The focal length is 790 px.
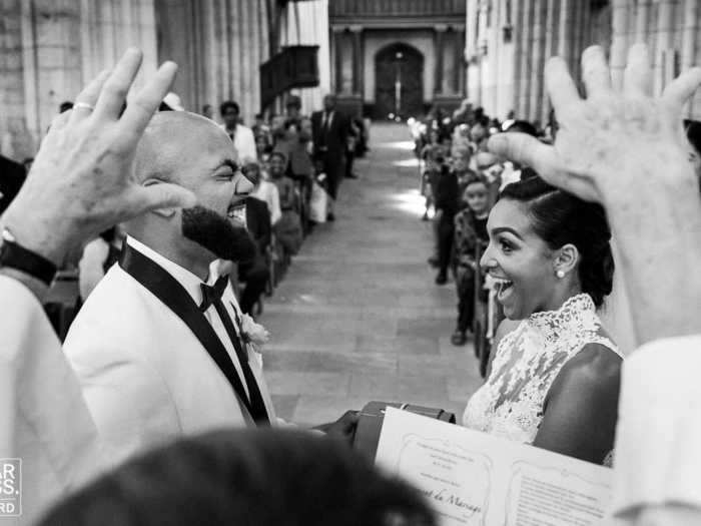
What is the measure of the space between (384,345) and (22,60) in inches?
212

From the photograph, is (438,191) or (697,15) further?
(438,191)

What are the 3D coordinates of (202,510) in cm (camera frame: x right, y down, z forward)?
(-10, 17, 56)

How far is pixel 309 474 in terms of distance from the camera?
60 cm

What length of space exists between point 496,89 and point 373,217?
8356 mm

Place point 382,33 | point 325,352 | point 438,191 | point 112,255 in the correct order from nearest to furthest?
point 112,255 < point 325,352 < point 438,191 < point 382,33

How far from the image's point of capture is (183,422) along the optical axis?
2.07 m

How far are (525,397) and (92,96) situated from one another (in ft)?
4.59

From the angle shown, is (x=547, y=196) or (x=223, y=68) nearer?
(x=547, y=196)

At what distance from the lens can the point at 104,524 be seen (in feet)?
1.79

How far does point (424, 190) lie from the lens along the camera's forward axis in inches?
666

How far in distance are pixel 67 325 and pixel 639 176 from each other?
17.3ft

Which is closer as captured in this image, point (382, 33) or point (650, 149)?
point (650, 149)

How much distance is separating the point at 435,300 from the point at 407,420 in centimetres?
825

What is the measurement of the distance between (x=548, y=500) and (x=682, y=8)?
27.9 ft

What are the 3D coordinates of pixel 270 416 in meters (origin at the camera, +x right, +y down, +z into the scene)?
(-0.24, 0.47, 2.42)

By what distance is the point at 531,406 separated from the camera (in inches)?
83.8

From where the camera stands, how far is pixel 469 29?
33.0m

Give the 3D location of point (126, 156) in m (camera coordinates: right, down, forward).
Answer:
(-0.34, -0.16, 1.20)

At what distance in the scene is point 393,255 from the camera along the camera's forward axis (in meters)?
12.2

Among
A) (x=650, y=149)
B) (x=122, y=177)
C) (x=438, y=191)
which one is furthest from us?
(x=438, y=191)

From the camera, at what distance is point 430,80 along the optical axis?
123 feet

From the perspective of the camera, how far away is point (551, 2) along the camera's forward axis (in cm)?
1688
